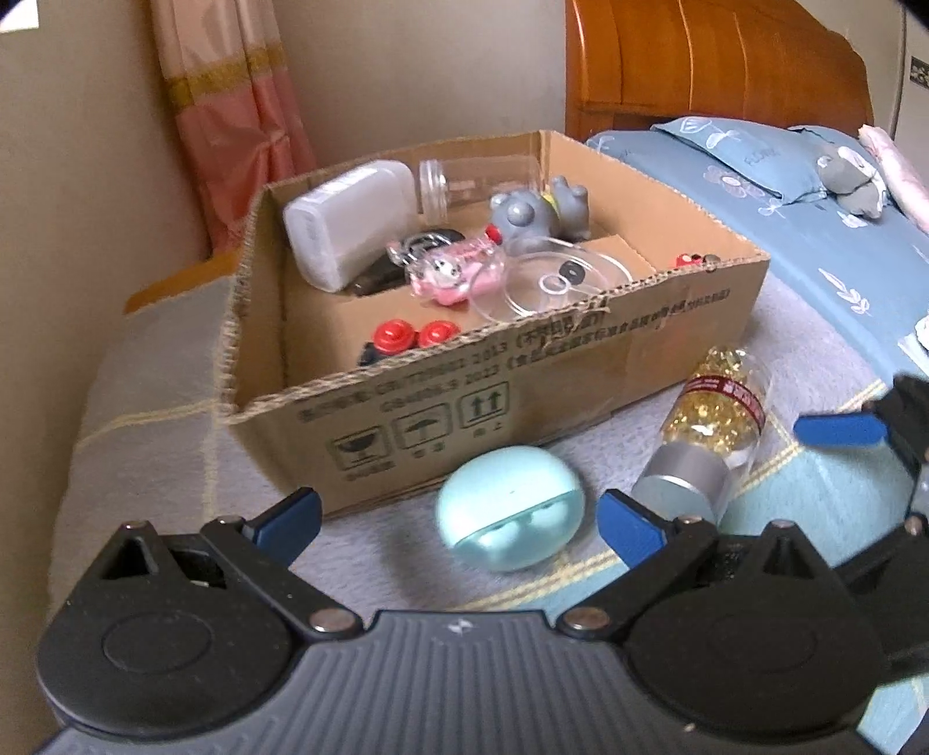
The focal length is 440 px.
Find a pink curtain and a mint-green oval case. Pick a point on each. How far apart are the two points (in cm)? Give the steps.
Pink curtain: at (232, 116), depth ≈ 56.8 cm
Mint-green oval case: at (511, 508), depth ≈ 15.9 cm
Gap in the image plane ≈ 66.8 cm
Depth gap = 56.8 - 15.9 = 40.9 cm
Distance = √(gap in the image plane² + depth gap²) = √(66.8² + 40.9²) = 78.3 cm
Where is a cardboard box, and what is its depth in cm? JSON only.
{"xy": [580, 371], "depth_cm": 16.9}
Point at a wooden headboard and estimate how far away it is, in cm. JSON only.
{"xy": [708, 64], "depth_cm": 81.9}
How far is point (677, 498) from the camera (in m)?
0.140
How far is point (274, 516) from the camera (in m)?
0.109
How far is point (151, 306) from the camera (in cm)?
31.3
